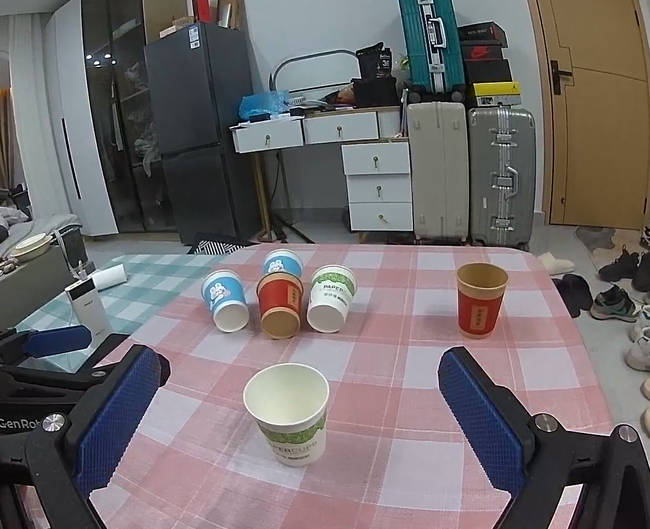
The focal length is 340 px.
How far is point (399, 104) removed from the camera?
161.6 centimetres

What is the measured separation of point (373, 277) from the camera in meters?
0.625

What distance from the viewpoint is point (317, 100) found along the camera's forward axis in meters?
2.033

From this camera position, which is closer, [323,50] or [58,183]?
[323,50]

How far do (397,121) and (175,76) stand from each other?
1.391 meters

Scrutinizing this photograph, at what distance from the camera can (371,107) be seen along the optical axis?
5.384ft

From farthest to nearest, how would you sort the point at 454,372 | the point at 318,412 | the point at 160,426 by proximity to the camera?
the point at 160,426, the point at 318,412, the point at 454,372

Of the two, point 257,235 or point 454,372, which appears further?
point 257,235

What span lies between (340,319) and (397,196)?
1407 mm

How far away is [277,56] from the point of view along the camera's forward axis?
6.638 ft

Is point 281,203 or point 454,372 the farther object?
point 281,203

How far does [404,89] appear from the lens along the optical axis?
62.46 inches

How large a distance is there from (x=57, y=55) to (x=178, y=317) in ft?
10.735

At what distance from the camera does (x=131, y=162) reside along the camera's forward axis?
227.2 centimetres

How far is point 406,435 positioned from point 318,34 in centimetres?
231.6

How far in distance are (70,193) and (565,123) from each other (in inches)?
163.86

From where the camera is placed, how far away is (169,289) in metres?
0.865

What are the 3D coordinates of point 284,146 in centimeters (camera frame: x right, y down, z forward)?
(-21.6, -64.3, 177.3)

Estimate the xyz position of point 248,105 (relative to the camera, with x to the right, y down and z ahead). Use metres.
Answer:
(-0.471, -1.003, 1.945)

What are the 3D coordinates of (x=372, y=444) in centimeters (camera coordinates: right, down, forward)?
(5.0, 17.9, 30.4)

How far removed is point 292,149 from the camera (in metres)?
2.284

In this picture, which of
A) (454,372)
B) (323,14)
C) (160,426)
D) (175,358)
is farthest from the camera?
(323,14)

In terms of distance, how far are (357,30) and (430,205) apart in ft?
4.056
